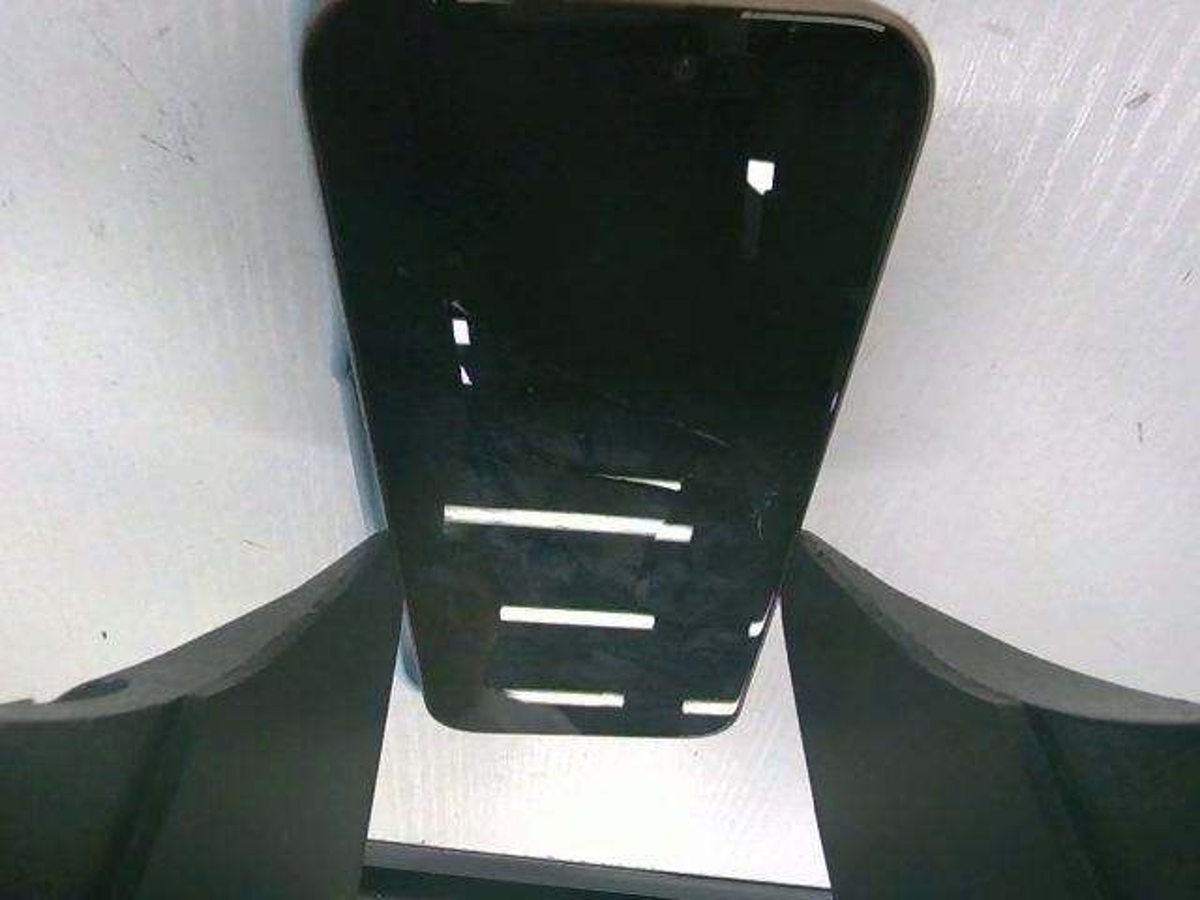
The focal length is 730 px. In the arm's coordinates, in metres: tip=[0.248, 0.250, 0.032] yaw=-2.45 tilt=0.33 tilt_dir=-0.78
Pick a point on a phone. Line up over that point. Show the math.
Phone: pixel (614, 216)
Where the gripper would land: (595, 546)
Error right in the image ≈ 0.004 m
Error up in the image ≈ 0.071 m
Image right, in the arm's axes = (cos(yaw), sin(yaw)) = (cos(-2.45), sin(-2.45)) = (-0.770, -0.638)
Image up, in the arm's axes = (-sin(yaw), cos(yaw)) = (0.638, -0.770)
Move = error right × image right + error up × image up = 0.004 × (-0.770, -0.638) + 0.071 × (0.638, -0.770) = (0.042, -0.057) m
Target = tip + move = (0.248, 0.250) + (0.042, -0.057) = (0.290, 0.193) m
Length of the move = √(0.042² + (-0.057)²) = 0.071 m
Lined up before moving (within 0.02 m)? 0.071 ≥ 0.02, so no
